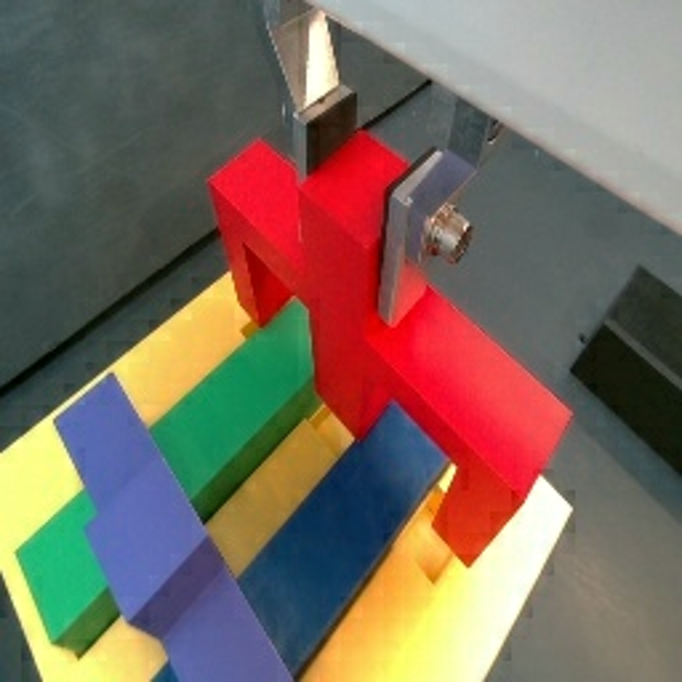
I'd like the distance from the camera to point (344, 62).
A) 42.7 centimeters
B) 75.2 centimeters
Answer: A
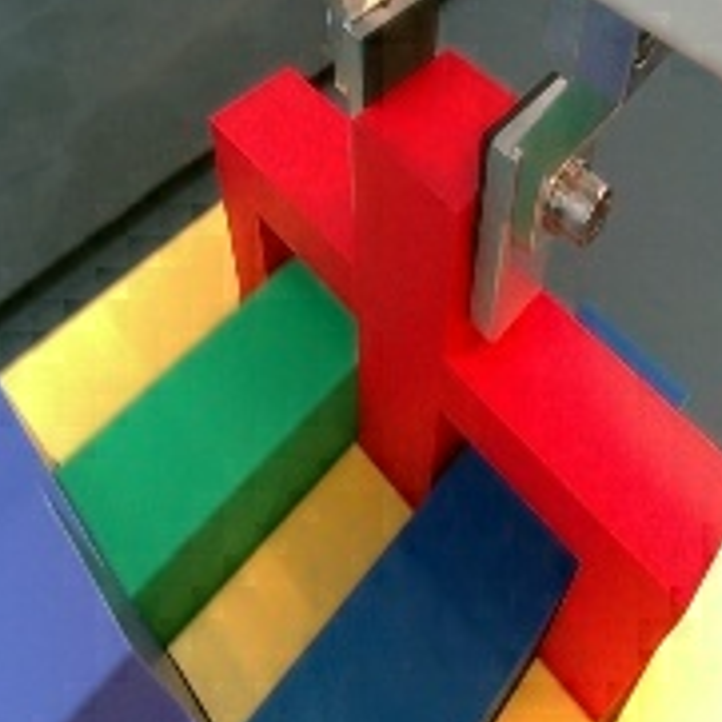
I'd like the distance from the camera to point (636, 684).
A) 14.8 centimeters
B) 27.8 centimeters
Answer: A
